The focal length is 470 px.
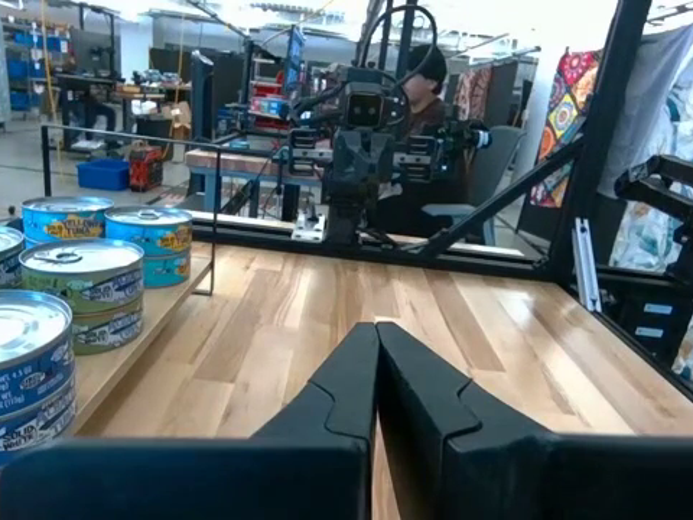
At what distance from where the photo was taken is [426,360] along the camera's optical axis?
0.271ft

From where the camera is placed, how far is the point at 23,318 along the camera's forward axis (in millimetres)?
260

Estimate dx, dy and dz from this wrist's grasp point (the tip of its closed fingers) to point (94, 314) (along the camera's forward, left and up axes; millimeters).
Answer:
(226, 192, -19)

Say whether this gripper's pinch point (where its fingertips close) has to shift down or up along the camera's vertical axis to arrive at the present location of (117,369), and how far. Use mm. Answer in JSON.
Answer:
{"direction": "down", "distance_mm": 59}

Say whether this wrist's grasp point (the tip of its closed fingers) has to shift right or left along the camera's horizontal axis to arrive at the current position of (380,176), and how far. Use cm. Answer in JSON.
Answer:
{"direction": "right", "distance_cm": 3.4}

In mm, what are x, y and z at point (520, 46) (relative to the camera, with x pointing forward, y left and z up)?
(3640, -1343, 1647)

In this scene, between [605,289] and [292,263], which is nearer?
[292,263]

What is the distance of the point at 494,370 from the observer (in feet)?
1.579

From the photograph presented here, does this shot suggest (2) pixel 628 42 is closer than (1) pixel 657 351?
Yes

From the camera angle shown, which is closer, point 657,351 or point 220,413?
point 220,413

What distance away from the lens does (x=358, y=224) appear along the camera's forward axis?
2.500 ft

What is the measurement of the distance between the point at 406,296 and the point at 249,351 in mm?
257

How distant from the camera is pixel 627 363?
20.90 inches

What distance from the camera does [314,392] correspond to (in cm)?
7.0

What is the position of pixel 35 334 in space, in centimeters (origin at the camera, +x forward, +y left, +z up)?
(24.8, 16.9, -4.0)

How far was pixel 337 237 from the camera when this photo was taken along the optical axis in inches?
30.06

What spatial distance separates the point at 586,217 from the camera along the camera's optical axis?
0.735 meters

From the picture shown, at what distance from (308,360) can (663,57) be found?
2.586 metres

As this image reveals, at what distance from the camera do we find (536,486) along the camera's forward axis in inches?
1.52

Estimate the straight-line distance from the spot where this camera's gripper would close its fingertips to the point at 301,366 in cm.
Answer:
35.0

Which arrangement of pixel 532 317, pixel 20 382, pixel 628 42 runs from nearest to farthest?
1. pixel 20 382
2. pixel 532 317
3. pixel 628 42

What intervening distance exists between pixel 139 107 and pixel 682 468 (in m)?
4.216

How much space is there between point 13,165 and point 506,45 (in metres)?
4.337

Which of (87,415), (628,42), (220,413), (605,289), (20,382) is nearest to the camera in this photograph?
(20,382)

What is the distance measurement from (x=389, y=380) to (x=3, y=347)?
23.8 centimetres

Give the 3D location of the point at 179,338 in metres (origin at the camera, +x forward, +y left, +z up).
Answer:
(0.464, 0.167, -0.079)

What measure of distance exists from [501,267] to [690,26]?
2145 mm
